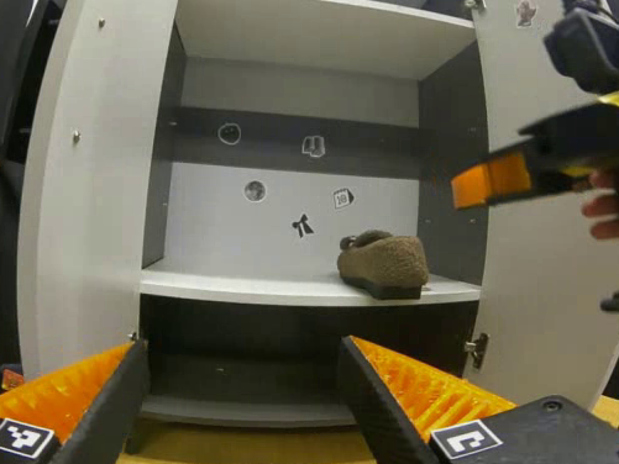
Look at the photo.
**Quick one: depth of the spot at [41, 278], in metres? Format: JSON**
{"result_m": 0.182}

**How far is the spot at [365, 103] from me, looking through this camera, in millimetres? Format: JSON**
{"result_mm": 759}

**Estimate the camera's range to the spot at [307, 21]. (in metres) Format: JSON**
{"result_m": 0.521}

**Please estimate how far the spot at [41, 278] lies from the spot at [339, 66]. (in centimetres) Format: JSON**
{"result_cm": 69.8}

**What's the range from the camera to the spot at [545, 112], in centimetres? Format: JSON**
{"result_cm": 37.1}

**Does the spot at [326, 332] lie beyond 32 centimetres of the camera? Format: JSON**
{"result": true}

